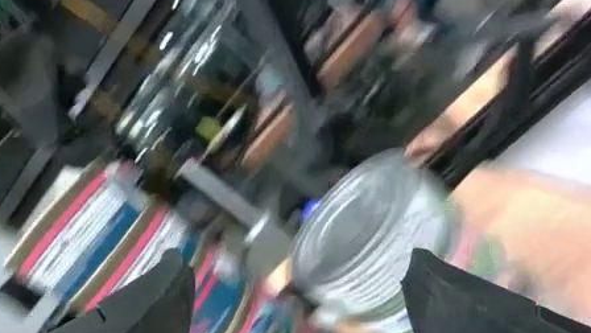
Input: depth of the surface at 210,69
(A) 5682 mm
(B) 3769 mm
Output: (B) 3769 mm
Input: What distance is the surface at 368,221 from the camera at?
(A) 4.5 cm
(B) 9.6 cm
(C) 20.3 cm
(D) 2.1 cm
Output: (C) 20.3 cm
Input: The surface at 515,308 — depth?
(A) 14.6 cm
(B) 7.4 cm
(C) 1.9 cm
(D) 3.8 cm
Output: (B) 7.4 cm
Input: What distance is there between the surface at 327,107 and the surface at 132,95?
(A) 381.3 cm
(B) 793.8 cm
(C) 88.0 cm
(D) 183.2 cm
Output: (A) 381.3 cm
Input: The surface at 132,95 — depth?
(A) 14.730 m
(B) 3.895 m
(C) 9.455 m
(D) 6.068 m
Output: (B) 3.895 m
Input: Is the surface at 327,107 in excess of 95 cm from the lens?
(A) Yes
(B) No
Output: (B) No
